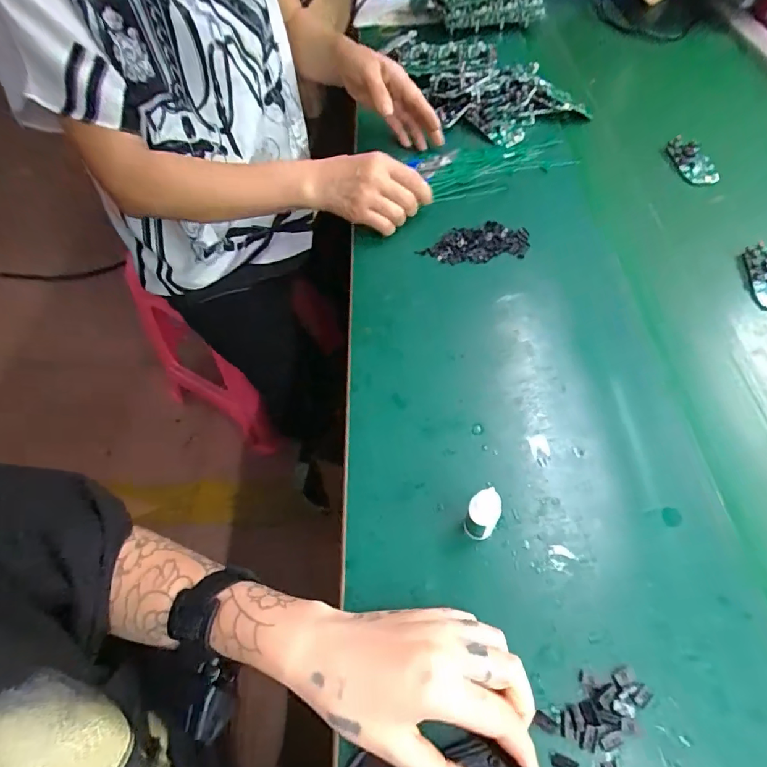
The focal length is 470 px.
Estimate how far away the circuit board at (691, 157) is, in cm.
62.9
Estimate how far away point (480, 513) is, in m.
0.330
